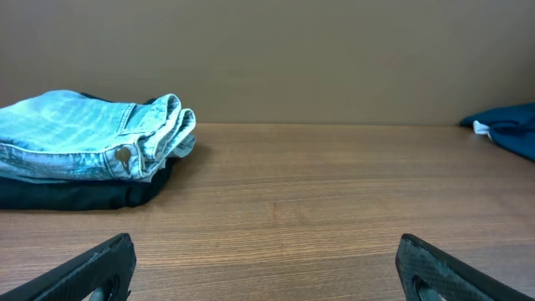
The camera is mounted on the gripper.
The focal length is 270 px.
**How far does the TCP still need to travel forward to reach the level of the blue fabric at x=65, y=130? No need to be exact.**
30 cm

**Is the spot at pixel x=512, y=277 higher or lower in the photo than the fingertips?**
lower

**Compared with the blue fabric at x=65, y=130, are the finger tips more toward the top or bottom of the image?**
bottom

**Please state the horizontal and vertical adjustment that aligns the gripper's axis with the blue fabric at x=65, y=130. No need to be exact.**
left by 30 cm, down by 8 cm

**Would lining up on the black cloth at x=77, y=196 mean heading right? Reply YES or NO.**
NO

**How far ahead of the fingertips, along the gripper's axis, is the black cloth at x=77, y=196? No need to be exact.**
20 cm

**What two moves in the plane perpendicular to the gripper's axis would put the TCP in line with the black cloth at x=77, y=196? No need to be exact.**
left by 24 cm, down by 12 cm

